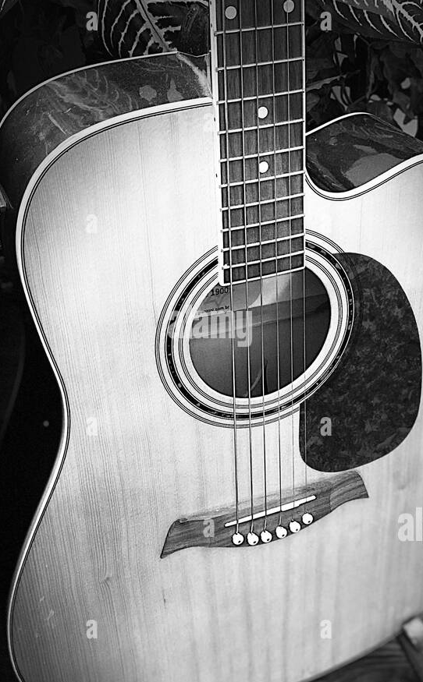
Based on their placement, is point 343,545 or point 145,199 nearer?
point 145,199

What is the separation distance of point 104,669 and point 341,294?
0.43 metres

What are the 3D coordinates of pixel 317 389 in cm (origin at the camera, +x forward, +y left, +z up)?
(88, -10, -5)

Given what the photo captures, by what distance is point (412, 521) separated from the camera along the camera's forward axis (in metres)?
0.95

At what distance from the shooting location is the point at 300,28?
2.54 feet

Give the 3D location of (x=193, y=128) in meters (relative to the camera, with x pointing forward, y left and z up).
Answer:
(0.76, 0.02, 0.18)

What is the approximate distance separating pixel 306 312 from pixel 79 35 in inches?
12.7

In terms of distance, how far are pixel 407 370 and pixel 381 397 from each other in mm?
37

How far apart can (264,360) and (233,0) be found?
0.32 metres

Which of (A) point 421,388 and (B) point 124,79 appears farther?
(A) point 421,388

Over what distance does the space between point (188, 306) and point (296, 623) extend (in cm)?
37

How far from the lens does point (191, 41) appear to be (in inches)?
31.1

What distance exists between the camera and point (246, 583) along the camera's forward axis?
91cm

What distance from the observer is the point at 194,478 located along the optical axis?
2.81ft

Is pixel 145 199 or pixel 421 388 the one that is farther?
pixel 421 388

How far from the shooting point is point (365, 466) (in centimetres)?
91

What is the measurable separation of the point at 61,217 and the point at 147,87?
134mm

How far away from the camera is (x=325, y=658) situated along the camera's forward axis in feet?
3.18

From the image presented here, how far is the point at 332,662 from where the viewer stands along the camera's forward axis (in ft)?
3.19

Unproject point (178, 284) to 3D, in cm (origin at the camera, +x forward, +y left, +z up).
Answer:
(80, 3, 5)

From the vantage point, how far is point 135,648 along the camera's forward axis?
888mm
